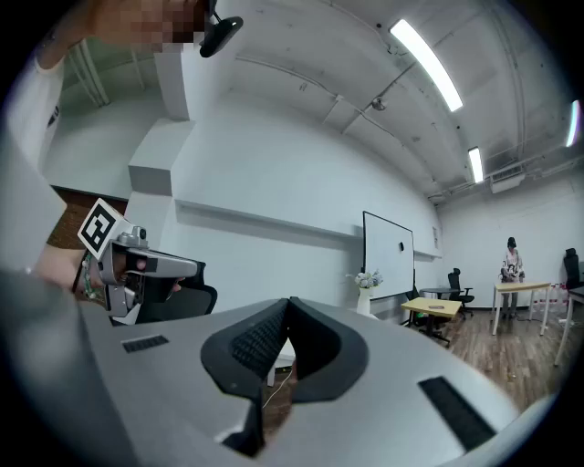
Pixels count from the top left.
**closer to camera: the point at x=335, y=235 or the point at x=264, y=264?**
The point at x=264, y=264.

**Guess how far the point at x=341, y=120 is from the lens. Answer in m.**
1.72 m.

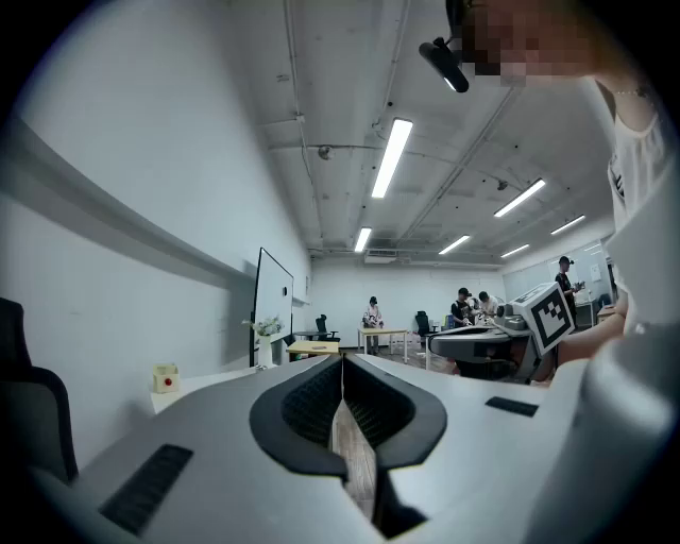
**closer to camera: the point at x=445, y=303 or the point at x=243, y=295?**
The point at x=243, y=295.

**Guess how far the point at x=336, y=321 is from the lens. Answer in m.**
5.62 m.

